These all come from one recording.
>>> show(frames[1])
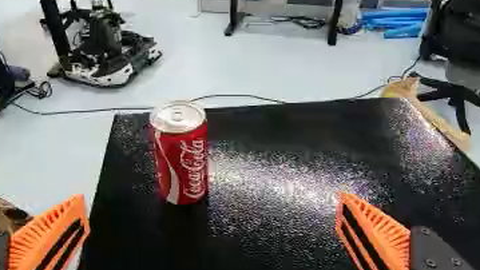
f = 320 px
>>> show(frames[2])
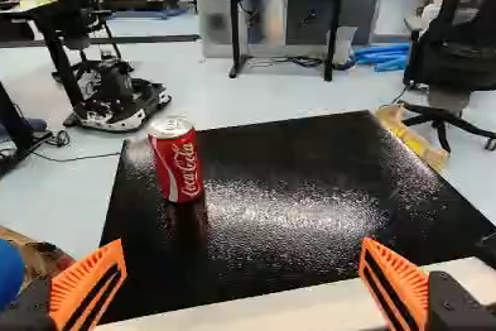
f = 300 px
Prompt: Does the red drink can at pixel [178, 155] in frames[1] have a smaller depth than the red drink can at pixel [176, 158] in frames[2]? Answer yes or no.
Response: Yes

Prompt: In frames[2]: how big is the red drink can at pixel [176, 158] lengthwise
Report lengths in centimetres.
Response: 10.9 cm

